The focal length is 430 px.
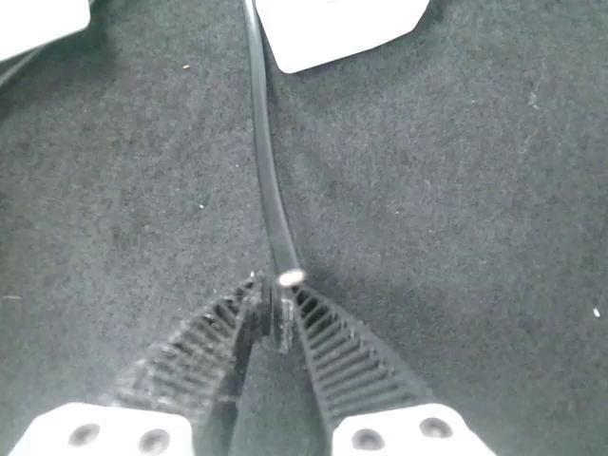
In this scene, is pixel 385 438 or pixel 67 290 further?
pixel 67 290

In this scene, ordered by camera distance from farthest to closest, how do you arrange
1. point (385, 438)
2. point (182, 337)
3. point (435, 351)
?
1. point (435, 351)
2. point (182, 337)
3. point (385, 438)

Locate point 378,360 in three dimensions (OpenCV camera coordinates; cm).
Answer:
(1.7, 3.0, 9.3)

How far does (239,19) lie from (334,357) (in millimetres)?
113

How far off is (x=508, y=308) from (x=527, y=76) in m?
0.075

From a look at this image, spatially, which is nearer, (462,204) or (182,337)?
(182,337)

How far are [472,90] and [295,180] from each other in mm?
64

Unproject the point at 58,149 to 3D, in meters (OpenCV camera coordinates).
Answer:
(-0.079, -0.024, 0.143)

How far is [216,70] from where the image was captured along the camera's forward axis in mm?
144

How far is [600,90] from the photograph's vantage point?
0.458 feet

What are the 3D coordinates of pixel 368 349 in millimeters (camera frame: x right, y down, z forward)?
(15, 28, 96)

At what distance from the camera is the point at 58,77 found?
145 millimetres

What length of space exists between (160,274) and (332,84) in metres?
0.083

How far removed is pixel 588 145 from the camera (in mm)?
138

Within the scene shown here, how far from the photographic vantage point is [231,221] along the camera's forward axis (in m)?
0.140

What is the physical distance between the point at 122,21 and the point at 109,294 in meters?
0.091

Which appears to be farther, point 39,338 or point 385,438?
point 39,338

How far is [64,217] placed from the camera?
0.465ft

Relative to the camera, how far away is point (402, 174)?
0.139 m

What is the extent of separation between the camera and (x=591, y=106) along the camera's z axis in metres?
0.139

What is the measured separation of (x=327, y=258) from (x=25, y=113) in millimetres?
112

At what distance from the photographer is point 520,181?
0.453ft

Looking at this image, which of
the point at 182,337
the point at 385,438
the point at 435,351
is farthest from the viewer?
the point at 435,351
